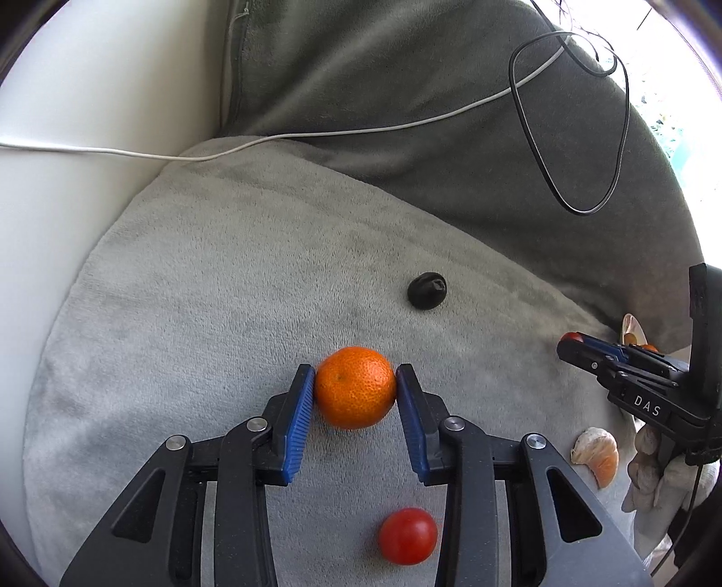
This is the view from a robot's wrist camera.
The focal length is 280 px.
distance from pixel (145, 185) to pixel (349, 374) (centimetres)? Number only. 18.8
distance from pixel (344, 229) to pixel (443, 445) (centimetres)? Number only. 14.0
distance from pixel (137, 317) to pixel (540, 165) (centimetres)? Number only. 22.5
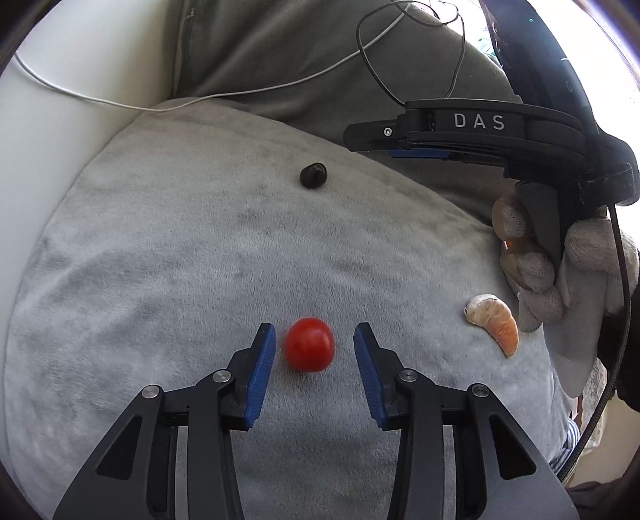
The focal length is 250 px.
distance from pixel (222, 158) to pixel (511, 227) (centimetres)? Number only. 21.8
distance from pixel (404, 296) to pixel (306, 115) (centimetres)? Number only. 23.3
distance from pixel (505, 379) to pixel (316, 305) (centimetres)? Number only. 24.6
